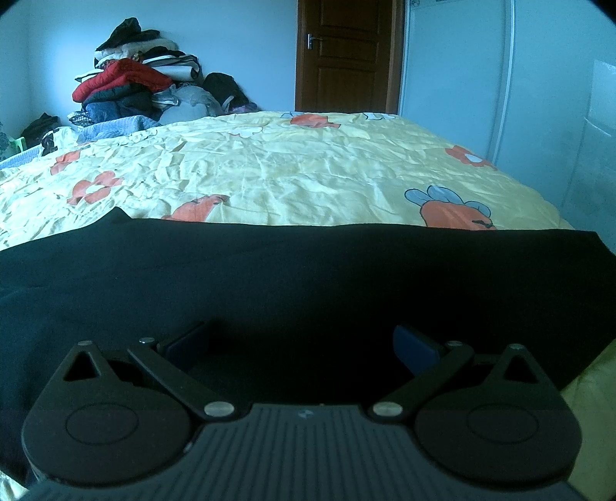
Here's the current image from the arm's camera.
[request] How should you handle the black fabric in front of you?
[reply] Pinch it gently by an edge or corner and move it slowly so it doesn't bunch up.
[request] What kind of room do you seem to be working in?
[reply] A bedroom
[request] camera to the spot at (198,409) distance pls
Tell me briefly.
[reply] About 6.0 cm from the camera.
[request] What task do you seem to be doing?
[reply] I seem to be laying out or folding a piece of black cloth.
[request] For this image, determine the depth of the yellow flowered sheet @ (277,170). Tell me briefly.
[reply] Depth: 33.2 cm.
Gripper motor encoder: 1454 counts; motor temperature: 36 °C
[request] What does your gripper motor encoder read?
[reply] 1454 counts
[request] Who's closer to the camera, the white wardrobe @ (481,77) or the brown door @ (346,54)? Answer in a sentence.
[reply] The white wardrobe sits closer.
[request] Say the depth of the spot at (278,175). Answer in a sentence.
[reply] It's 31.8 cm away.
